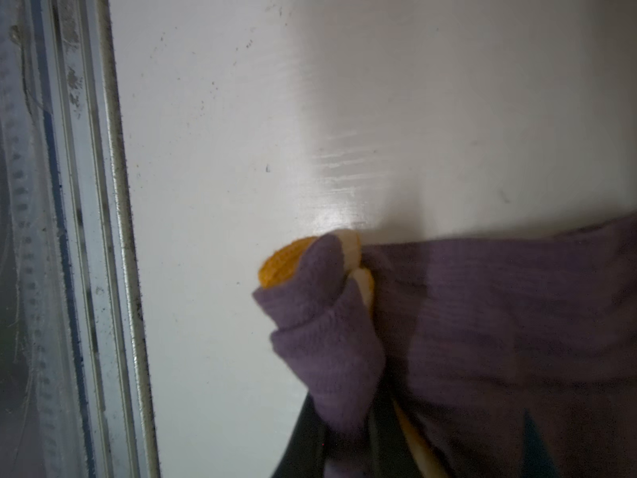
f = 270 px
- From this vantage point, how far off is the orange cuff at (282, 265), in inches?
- 3.0 inches
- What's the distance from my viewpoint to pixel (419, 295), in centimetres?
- 8.7 centimetres
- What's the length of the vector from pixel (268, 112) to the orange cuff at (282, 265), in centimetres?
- 7.1 centimetres
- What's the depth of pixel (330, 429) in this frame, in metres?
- 0.070 metres
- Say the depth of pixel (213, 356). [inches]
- 5.7 inches
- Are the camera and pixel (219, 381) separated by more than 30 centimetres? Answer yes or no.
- No
